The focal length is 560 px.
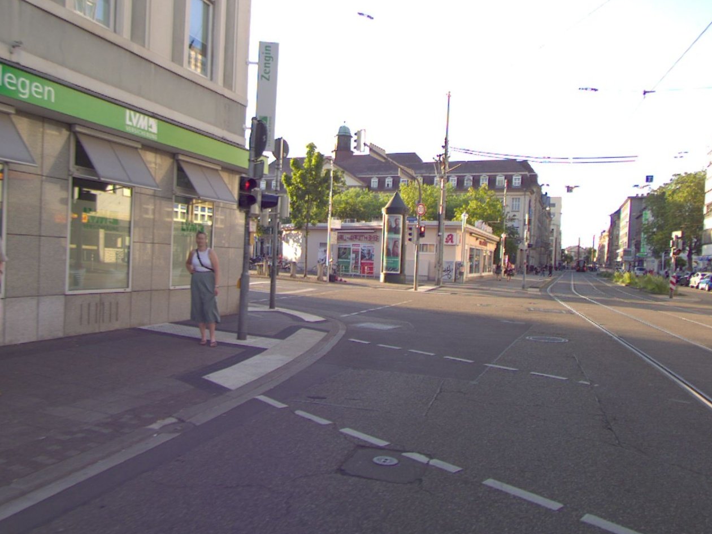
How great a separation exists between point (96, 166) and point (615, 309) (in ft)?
55.8

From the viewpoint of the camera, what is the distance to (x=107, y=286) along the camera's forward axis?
30.1 feet

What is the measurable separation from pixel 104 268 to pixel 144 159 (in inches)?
77.4

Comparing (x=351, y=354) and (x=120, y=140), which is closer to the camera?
(x=351, y=354)

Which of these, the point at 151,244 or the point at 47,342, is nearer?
the point at 47,342

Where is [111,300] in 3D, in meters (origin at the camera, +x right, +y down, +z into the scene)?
(-4.22, 0.55, 9.25)

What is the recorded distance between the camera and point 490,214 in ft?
211

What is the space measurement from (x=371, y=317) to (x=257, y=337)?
4786 millimetres

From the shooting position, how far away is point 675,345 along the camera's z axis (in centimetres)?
1135

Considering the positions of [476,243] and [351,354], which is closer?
[351,354]

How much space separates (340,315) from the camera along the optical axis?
559 inches

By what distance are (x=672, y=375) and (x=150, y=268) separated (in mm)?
8443

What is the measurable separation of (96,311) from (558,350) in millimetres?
7805

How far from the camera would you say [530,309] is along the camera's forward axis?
17642mm

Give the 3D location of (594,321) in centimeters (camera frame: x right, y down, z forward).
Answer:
(608, 135, 1530)

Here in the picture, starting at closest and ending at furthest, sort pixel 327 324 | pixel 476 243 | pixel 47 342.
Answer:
pixel 47 342, pixel 327 324, pixel 476 243

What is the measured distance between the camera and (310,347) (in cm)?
891

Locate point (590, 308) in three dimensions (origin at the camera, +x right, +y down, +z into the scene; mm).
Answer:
(7526, 1296, 19194)

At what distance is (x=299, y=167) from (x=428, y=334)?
25.8 metres

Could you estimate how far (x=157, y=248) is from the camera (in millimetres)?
10334

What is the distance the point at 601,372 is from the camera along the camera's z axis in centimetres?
811

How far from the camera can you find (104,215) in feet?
29.8

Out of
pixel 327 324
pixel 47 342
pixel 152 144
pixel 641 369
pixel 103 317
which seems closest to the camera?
pixel 47 342
